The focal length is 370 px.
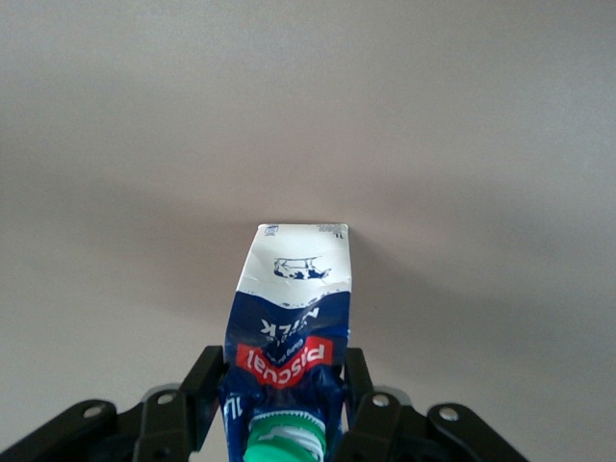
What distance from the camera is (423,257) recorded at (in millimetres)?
313

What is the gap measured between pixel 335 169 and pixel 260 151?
0.203 ft

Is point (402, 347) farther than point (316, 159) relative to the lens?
Yes

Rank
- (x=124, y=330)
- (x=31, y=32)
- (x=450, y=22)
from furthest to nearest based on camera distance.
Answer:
(x=124, y=330) → (x=31, y=32) → (x=450, y=22)

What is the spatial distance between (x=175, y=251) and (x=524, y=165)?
0.30 metres

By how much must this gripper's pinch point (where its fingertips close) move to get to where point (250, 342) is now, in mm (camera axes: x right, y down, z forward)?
(-16, -10, 6)

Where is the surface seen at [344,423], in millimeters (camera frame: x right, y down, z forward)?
(12, 69, 134)

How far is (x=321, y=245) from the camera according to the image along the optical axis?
0.27 m

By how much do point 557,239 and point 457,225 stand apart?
8.0 cm

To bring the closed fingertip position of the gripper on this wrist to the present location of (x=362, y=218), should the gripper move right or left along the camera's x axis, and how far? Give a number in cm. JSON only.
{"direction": "right", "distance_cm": 5.4}

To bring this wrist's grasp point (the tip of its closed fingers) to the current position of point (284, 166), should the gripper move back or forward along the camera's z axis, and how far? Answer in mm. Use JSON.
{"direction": "forward", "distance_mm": 136}

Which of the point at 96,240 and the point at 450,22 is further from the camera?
the point at 96,240

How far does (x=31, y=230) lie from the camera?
13.64 inches

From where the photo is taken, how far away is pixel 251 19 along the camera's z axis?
0.27m

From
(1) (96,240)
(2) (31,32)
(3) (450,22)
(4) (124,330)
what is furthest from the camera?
(4) (124,330)

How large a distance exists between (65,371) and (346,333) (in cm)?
37.7

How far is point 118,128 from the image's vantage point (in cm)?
30.5

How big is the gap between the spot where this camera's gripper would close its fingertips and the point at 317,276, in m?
0.07

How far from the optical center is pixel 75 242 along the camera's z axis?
0.34 meters

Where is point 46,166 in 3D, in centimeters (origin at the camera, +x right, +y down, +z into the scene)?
(-23.1, -5.7, 32.3)

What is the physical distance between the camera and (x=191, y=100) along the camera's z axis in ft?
0.96

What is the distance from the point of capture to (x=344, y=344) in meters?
0.16

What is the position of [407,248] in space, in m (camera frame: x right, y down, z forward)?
(0.081, 0.014, 0.312)

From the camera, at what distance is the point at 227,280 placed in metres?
0.34

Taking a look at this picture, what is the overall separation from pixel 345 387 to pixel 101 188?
287 mm

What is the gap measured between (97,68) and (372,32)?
0.702 feet

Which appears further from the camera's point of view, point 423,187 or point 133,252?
point 133,252
